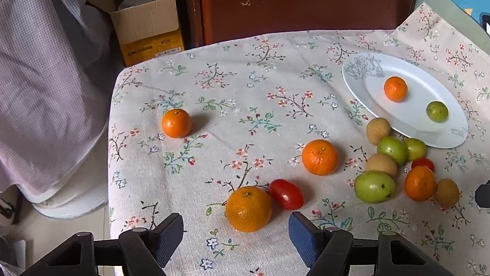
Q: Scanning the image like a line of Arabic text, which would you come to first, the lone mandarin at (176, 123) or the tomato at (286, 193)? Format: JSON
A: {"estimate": "the tomato"}
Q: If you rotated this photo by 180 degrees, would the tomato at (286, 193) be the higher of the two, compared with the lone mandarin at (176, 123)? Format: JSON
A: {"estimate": "yes"}
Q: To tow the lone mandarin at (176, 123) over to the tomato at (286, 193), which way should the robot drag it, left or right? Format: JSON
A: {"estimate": "right"}
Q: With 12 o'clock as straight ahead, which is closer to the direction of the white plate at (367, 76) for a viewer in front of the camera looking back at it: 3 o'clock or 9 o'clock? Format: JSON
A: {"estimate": "9 o'clock"}
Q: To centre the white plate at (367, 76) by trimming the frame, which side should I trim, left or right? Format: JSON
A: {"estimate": "left"}
